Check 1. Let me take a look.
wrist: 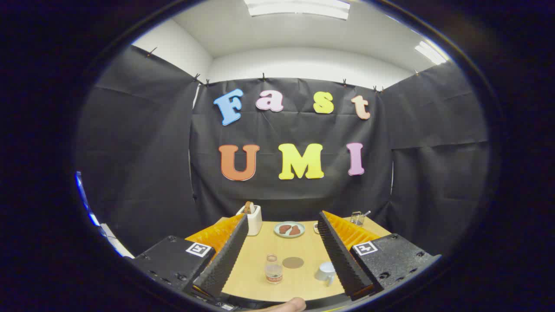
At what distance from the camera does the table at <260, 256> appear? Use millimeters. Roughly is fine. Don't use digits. Five hundred twenty-nine millimetres
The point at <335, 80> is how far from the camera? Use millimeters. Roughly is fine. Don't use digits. One thousand one hundred thirty-three millimetres
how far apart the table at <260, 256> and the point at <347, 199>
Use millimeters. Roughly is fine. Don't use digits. Eight hundred thirty-six millimetres
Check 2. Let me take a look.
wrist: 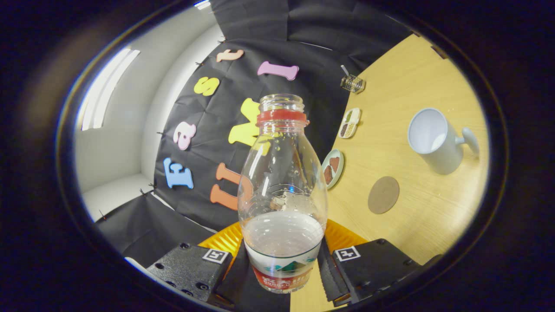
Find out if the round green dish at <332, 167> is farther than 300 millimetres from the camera Yes
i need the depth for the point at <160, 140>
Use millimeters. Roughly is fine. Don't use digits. Nine hundred fifty-one millimetres
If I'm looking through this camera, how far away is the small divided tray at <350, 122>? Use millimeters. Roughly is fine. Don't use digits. Six hundred thirteen millimetres
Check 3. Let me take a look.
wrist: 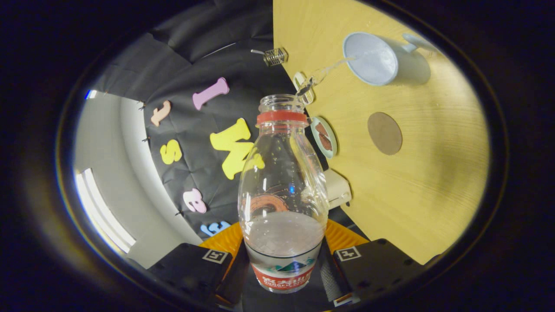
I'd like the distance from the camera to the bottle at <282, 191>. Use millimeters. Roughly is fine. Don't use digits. Seventy-three millimetres
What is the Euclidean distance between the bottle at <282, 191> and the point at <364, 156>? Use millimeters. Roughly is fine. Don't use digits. Three hundred seventy-five millimetres
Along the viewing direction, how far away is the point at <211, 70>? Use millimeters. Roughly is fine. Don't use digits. Seven hundred twenty-six millimetres
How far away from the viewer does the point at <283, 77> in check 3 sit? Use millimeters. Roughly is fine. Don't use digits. Seven hundred sixteen millimetres
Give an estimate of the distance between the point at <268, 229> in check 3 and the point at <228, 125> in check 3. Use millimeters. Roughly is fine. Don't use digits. Eight hundred fifty-eight millimetres
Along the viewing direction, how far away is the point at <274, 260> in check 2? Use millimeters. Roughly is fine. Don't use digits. Sixty-eight millimetres
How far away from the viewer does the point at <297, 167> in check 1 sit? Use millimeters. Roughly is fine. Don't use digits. One thousand forty millimetres
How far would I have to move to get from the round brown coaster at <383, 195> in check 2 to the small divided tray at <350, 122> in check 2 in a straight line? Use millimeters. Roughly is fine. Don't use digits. Four hundred eighty-seven millimetres
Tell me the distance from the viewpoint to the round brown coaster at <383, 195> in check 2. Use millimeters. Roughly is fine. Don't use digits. Two hundred forty-seven millimetres
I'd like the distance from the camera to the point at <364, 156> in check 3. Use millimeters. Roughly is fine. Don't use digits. Three hundred fifty-nine millimetres
